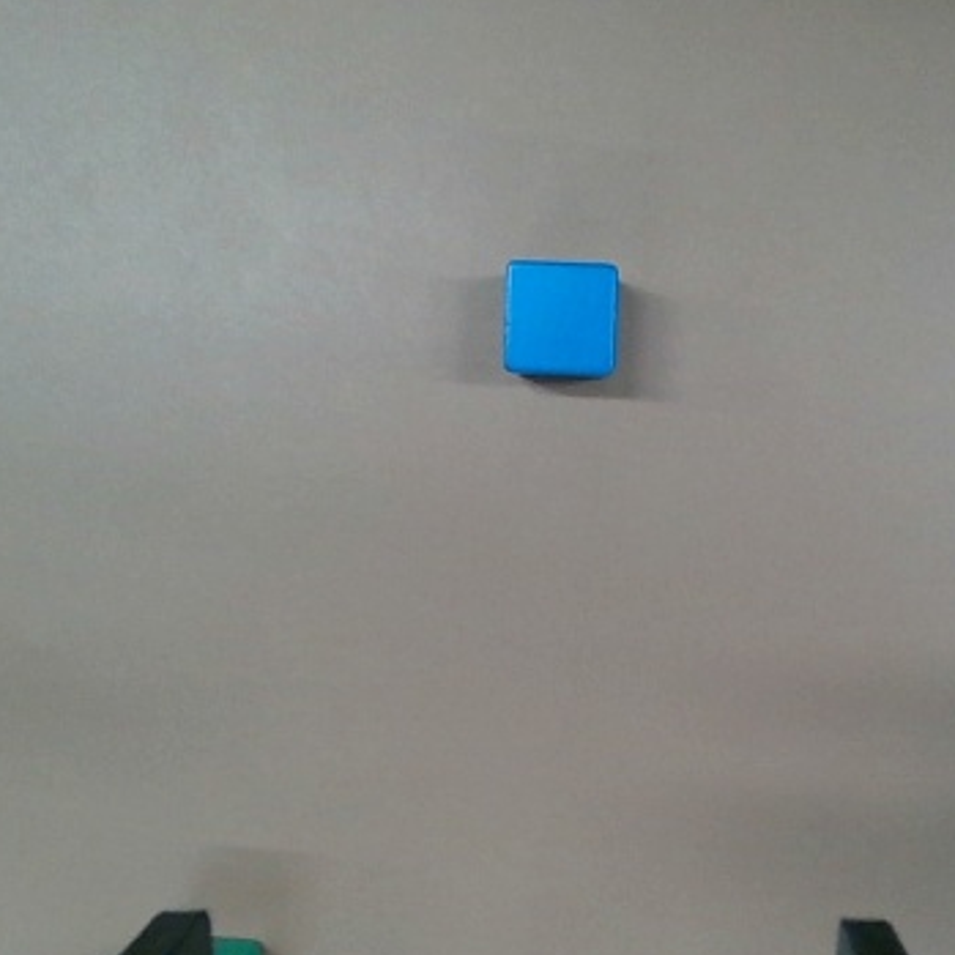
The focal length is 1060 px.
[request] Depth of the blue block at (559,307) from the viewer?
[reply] Depth: 47.7cm.
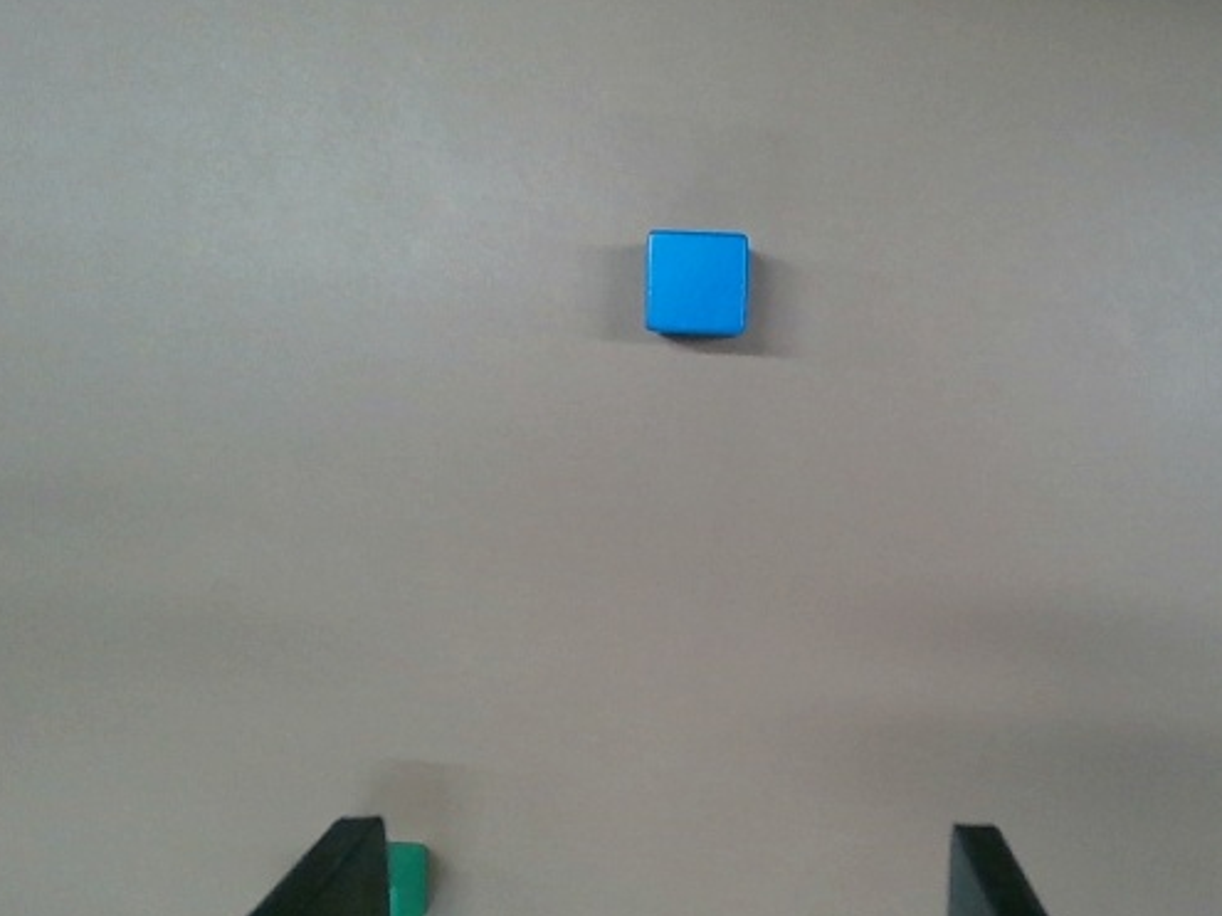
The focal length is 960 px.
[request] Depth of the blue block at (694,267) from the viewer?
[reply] Depth: 47.8cm.
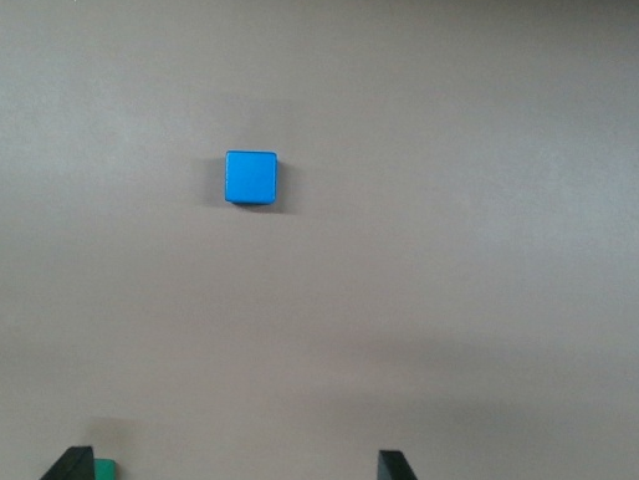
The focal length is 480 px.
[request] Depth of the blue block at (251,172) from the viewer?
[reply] Depth: 47.8cm.
